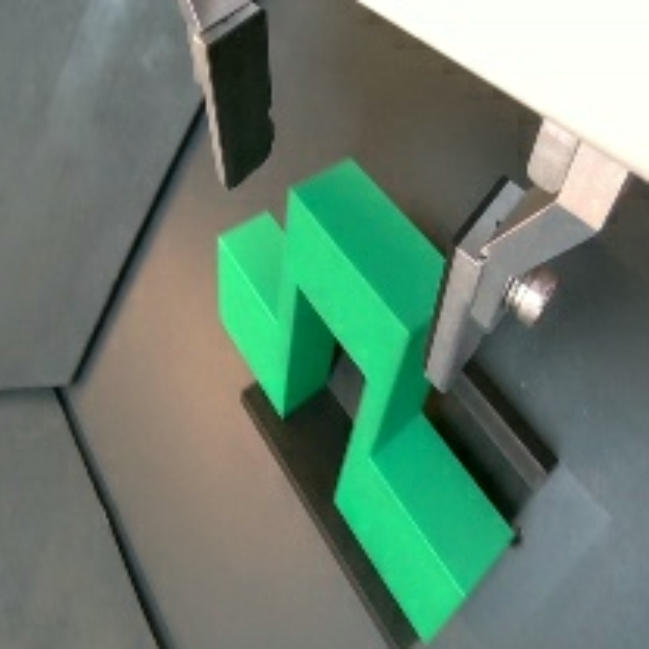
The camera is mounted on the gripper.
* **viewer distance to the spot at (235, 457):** 11.5 in
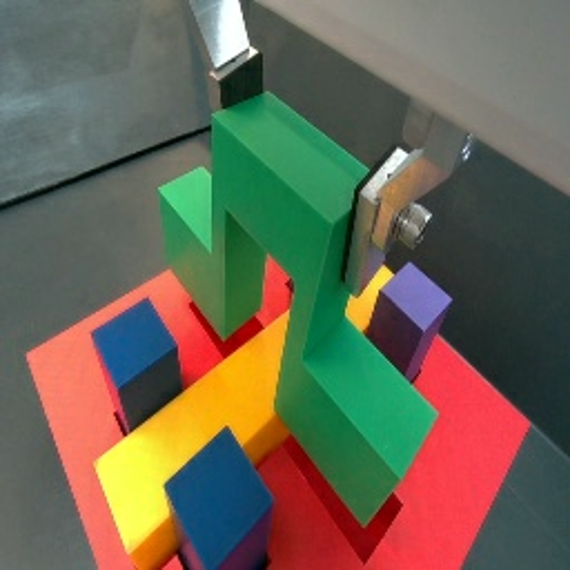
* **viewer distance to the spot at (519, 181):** 10.4 in
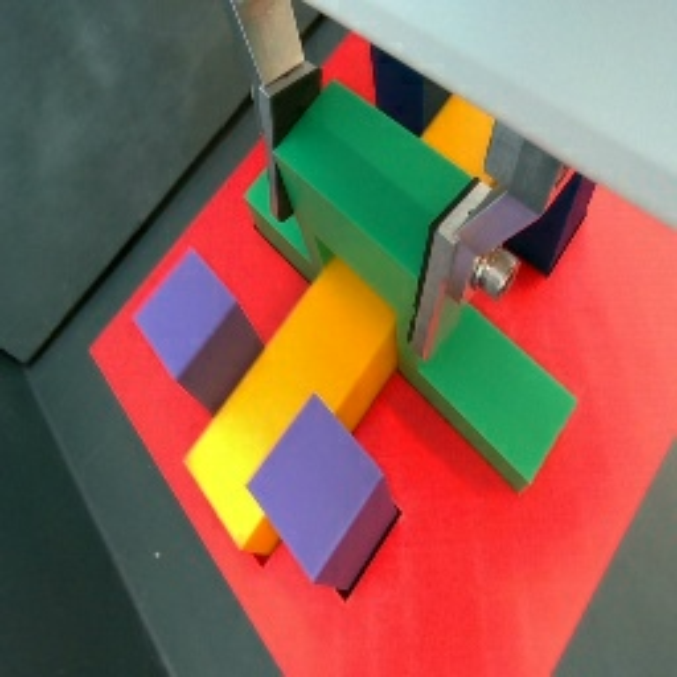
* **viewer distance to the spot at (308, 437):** 5.0 in
